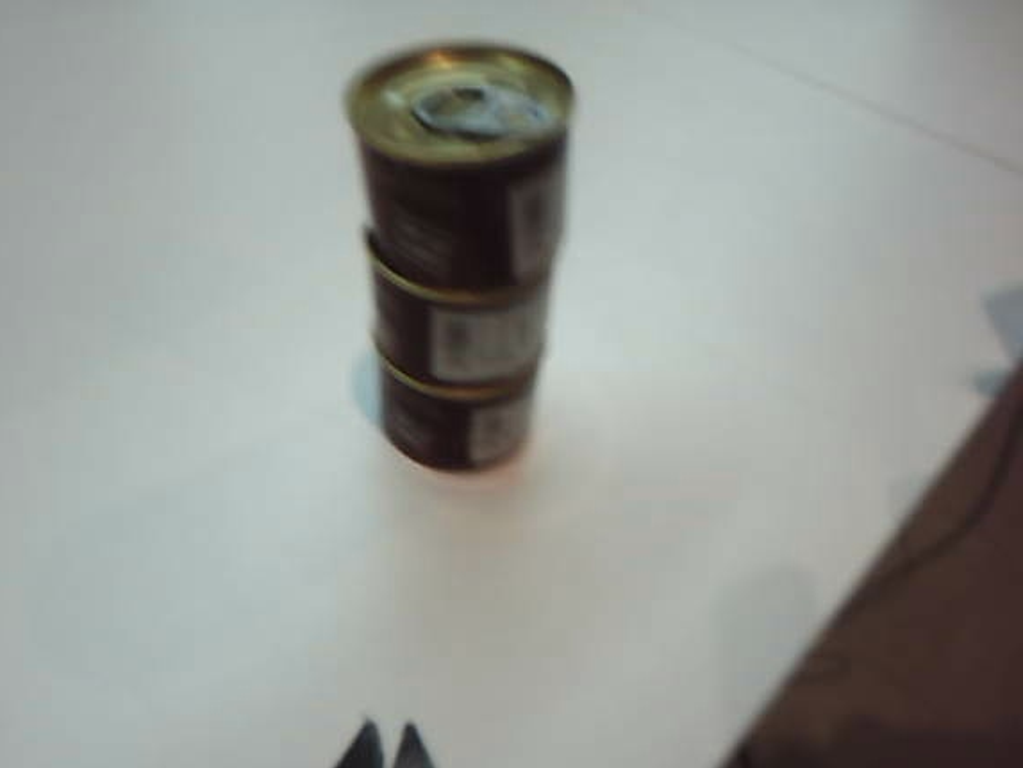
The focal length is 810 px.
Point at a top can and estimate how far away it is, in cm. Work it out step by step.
Location: (441, 106)
Opposite edges: (347, 104), (572, 104)
Apparent span = 572 - 347 = 225 px
Physical span ≈ 5.3 cm
Distance from the camera = focal length × physical span / apparent span = 810 × 5.3 / 225 = 19.1 cm
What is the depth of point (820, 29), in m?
0.481
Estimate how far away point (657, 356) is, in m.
0.296
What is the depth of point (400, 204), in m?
0.190
